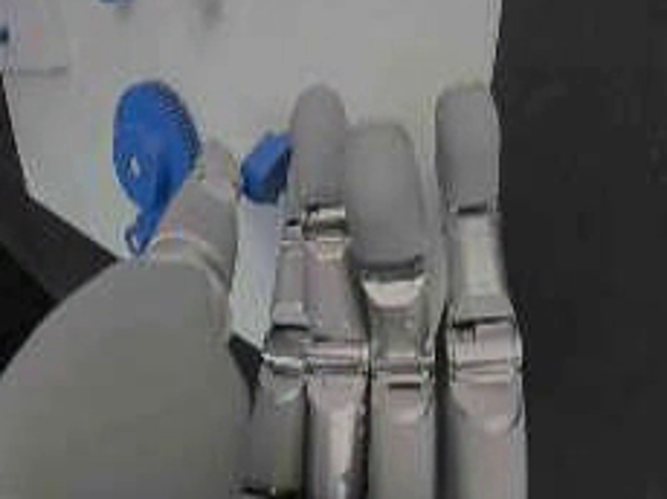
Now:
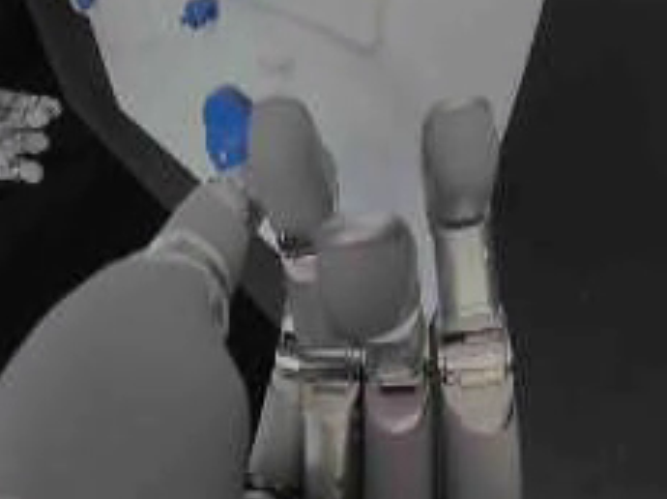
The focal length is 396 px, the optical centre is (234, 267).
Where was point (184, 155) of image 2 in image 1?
[90, 217]
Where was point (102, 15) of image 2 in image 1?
[13, 55]
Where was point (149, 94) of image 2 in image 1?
[54, 146]
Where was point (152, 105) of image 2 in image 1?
[57, 162]
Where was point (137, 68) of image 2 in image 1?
[45, 116]
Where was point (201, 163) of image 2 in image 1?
[113, 216]
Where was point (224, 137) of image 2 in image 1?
[136, 133]
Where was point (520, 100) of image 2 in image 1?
out of view
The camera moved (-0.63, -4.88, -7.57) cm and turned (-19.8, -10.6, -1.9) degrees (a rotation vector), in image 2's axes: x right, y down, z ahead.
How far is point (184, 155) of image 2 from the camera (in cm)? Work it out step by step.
Same point in image 1: (90, 217)
Lens distortion: too large to triangulate
Estimated depth ~ 35.2 cm
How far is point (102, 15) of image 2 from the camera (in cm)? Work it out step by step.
Same point in image 1: (13, 55)
Lens distortion: too large to triangulate
Estimated depth ~ 29.7 cm
